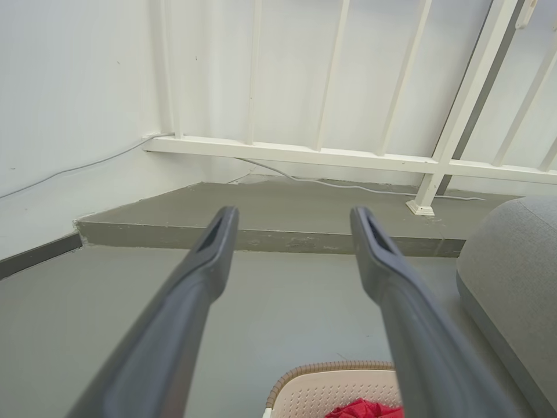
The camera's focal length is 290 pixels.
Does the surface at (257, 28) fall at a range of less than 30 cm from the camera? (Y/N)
N
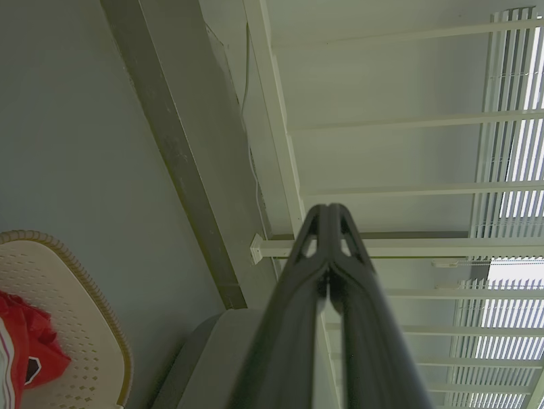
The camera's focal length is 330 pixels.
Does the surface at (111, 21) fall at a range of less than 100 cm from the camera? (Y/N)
Y
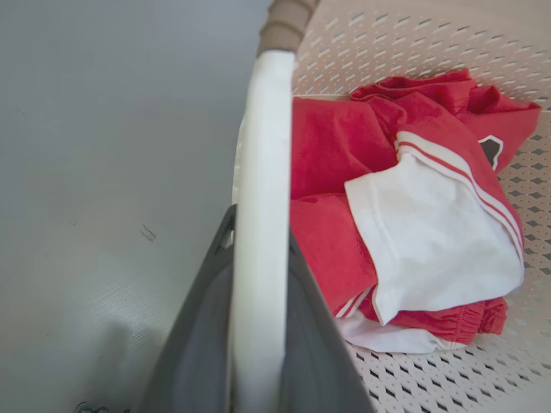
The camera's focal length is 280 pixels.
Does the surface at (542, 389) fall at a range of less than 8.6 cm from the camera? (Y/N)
N
